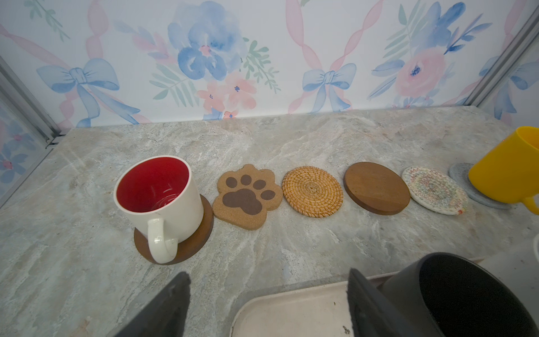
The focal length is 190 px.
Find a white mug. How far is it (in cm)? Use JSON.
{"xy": [156, 191], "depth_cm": 26.5}
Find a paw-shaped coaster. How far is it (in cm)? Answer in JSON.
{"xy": [249, 191], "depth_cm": 32.5}
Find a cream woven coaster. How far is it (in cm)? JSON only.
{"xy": [311, 188], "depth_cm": 33.7}
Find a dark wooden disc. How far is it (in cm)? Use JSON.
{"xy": [375, 186], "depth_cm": 33.6}
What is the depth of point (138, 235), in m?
0.260
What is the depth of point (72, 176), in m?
0.344
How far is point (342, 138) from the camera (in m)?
0.446
